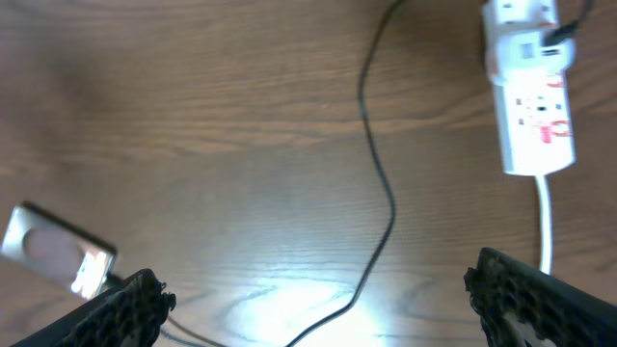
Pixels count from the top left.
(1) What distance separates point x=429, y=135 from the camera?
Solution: It's about 377 mm away.
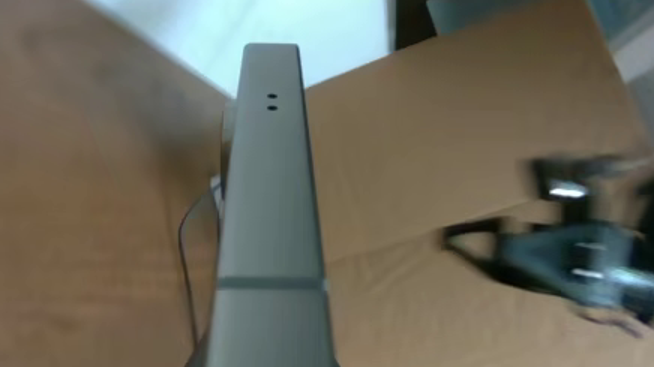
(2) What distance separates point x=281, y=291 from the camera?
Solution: It's about 78 mm away.
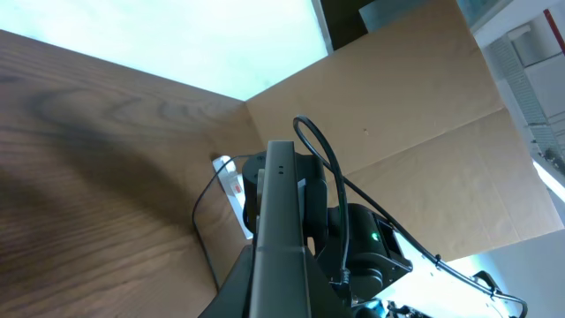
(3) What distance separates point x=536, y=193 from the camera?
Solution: It's about 857 mm away.
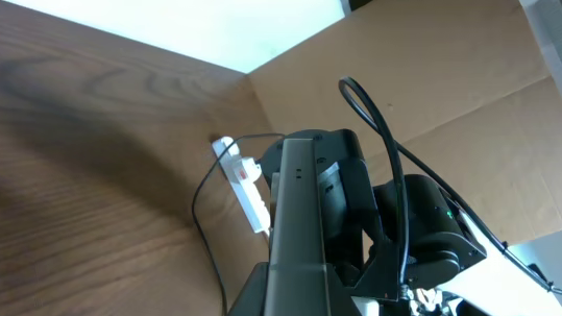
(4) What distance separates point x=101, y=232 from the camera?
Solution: It's about 389 mm away.
